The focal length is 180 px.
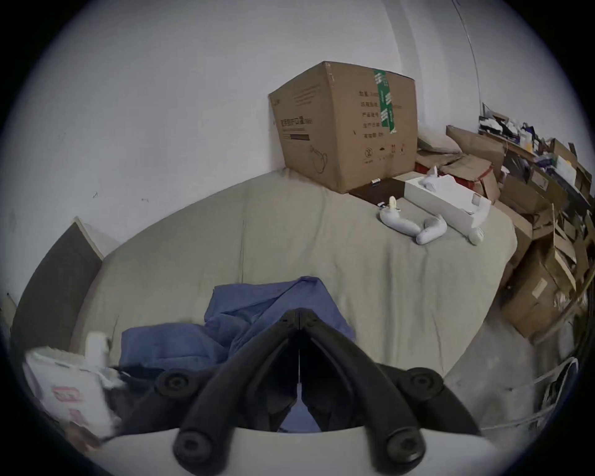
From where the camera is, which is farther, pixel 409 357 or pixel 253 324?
pixel 253 324

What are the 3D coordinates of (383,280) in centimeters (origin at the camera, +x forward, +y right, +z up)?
(32.4, 17.5, -8.6)

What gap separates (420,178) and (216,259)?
739 mm

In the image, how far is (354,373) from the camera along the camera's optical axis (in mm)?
50

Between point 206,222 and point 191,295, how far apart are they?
381 mm

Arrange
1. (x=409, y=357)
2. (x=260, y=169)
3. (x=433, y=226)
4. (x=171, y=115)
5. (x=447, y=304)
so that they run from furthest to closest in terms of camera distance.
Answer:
(x=260, y=169), (x=171, y=115), (x=433, y=226), (x=447, y=304), (x=409, y=357)

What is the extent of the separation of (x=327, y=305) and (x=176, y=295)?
0.384 metres

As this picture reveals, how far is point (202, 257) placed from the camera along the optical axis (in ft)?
1.608

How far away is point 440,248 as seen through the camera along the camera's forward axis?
34.8cm

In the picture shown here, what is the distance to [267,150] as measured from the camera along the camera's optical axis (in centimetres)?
100.2

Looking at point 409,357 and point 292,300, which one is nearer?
point 409,357

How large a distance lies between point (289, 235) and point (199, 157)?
0.786 metres

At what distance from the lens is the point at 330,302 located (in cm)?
30.6

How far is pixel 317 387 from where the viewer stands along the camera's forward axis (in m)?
0.071

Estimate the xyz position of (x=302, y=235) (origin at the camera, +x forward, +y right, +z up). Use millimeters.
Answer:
(483, 15, 7)

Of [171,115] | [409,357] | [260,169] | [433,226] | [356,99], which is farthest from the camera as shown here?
[260,169]

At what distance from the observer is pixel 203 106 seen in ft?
2.285

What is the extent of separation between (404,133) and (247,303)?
89.0cm

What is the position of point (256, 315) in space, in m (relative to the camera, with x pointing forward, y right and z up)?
(0.297, -0.076, -0.142)

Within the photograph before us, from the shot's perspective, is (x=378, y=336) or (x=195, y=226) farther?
(x=195, y=226)

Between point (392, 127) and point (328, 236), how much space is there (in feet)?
1.857

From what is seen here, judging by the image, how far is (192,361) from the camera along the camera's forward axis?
21.8 centimetres

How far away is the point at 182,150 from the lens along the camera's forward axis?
0.769 meters
